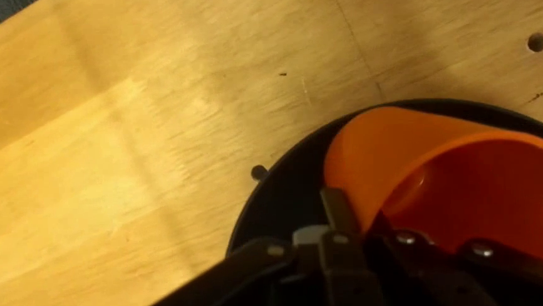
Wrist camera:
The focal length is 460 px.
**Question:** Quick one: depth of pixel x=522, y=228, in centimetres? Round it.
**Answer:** 18 centimetres

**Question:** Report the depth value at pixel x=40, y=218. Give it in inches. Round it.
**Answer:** 11 inches

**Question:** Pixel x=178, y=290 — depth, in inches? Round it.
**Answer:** 4 inches

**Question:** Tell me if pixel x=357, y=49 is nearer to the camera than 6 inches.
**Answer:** nope

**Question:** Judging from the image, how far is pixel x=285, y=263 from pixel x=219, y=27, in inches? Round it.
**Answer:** 7 inches

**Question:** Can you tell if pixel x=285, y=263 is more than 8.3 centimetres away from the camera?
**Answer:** yep

